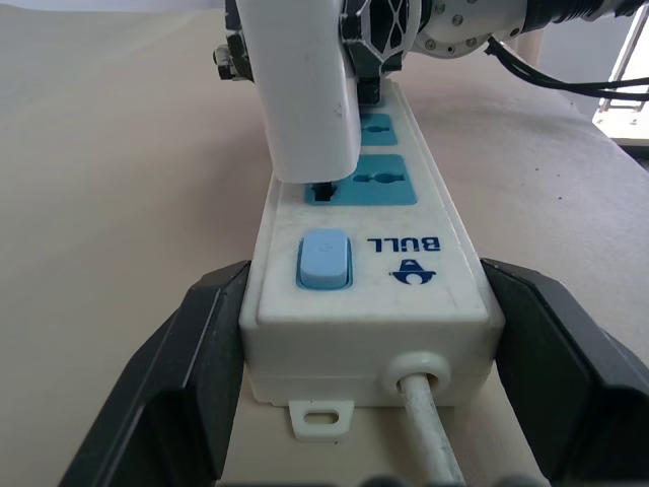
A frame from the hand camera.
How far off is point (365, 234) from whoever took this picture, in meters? 0.107 meters
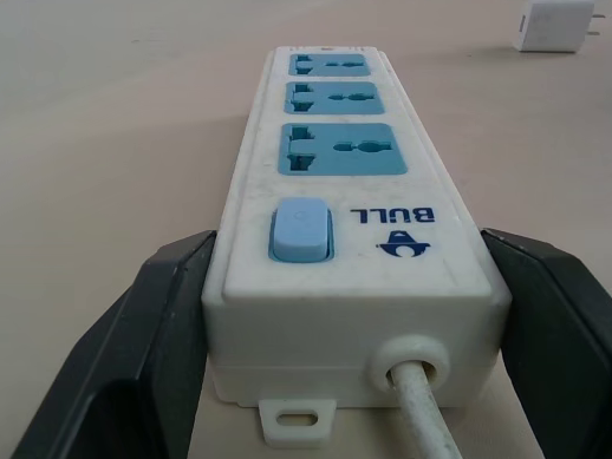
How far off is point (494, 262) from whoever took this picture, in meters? 0.093 meters
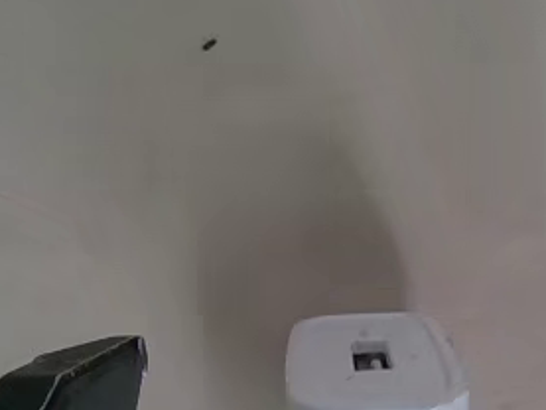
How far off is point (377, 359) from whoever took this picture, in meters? 0.109 meters
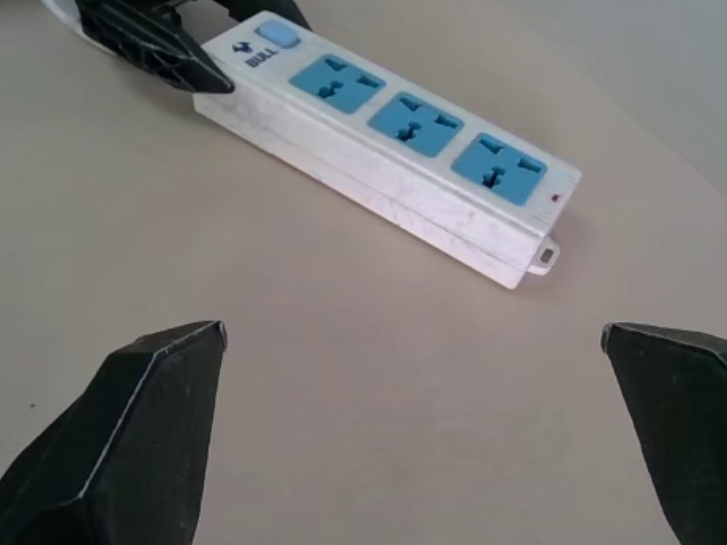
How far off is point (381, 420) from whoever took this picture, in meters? 0.231 meters
